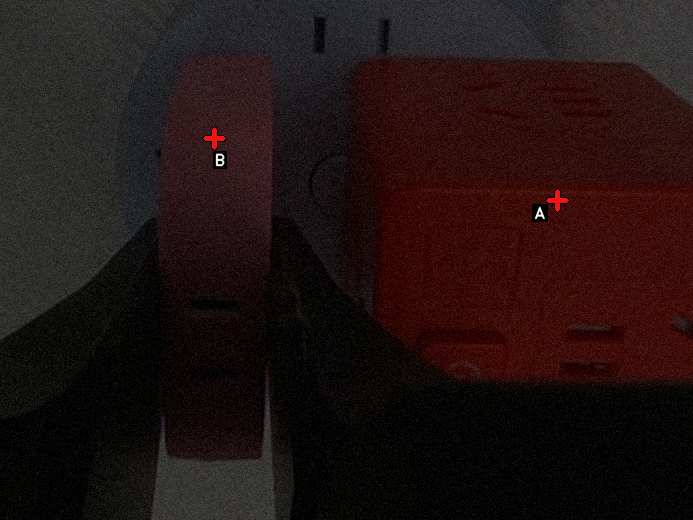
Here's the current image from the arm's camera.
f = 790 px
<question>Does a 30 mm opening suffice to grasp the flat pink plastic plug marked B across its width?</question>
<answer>Yes.</answer>
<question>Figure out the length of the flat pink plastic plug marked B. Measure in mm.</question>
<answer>68 mm.</answer>
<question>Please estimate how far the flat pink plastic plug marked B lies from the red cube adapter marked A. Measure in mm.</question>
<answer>48 mm.</answer>
